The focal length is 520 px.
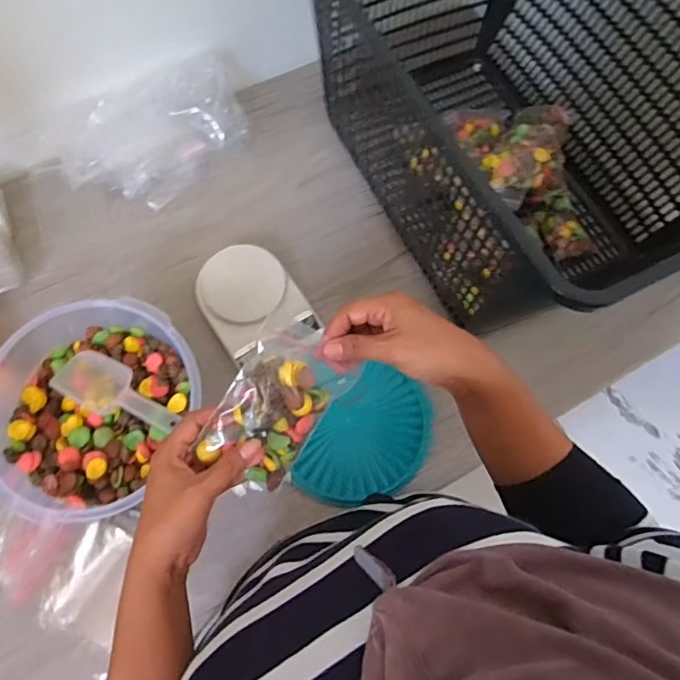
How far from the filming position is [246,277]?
676 millimetres

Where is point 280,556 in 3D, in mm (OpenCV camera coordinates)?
(-45, 159, 385)

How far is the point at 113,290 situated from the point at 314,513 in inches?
16.31

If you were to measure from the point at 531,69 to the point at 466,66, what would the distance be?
4.29 inches

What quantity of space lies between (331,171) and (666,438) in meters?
0.850

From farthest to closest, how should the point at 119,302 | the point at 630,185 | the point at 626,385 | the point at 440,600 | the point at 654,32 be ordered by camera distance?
the point at 626,385
the point at 630,185
the point at 654,32
the point at 119,302
the point at 440,600

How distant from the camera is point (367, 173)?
768 mm

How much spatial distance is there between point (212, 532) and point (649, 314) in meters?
0.690

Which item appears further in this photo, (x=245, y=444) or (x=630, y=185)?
(x=630, y=185)

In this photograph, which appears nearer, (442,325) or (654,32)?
(442,325)

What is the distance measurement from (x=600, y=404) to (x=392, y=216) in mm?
729

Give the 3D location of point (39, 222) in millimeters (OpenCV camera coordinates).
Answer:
(-441, -171, 717)

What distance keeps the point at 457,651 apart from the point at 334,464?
1.418 ft

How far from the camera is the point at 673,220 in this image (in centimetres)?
74.6

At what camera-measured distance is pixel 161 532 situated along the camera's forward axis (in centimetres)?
38.4

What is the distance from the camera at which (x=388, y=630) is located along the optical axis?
0.245 m

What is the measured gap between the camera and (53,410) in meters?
0.540

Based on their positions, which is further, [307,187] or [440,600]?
[307,187]

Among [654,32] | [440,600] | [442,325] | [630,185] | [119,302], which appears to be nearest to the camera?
[440,600]

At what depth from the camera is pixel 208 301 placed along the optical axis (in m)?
0.676

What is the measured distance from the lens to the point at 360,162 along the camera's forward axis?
76.5 cm

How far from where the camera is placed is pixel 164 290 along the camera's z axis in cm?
72.0

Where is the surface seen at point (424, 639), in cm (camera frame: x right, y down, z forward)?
(3.7, 13.4, 24.2)
